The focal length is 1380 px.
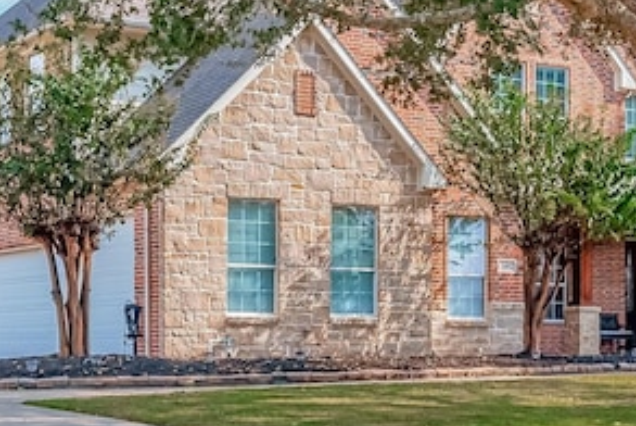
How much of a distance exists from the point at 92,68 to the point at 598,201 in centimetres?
804

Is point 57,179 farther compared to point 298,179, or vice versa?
point 298,179

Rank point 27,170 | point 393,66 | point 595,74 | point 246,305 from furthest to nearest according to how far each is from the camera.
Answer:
point 595,74, point 246,305, point 27,170, point 393,66

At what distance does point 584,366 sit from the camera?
21196mm

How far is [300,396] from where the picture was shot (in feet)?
51.6

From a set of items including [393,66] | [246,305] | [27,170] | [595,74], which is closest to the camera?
[393,66]

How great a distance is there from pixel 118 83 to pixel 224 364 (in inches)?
165

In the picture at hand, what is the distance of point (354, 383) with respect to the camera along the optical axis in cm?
1810

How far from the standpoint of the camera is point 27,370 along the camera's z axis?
18208 millimetres

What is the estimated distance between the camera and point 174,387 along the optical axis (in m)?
17.3

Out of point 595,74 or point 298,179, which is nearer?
point 298,179

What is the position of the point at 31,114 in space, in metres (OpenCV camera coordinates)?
(-3.87, -1.34, 18.75)

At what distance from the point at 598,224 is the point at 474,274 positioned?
352cm

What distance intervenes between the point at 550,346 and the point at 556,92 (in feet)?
15.5

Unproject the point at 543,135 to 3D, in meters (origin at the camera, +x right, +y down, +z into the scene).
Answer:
(3.52, -1.20, 21.31)

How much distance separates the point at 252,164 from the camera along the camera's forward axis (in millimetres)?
21734

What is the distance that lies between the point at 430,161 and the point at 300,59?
2.87 metres

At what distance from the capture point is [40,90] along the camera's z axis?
18.8 m

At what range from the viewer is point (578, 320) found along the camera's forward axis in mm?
25087

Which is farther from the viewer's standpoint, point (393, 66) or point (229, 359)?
point (229, 359)

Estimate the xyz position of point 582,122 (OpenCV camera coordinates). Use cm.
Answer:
(443, -151, 2284)

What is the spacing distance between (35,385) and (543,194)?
328 inches

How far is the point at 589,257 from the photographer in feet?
84.3
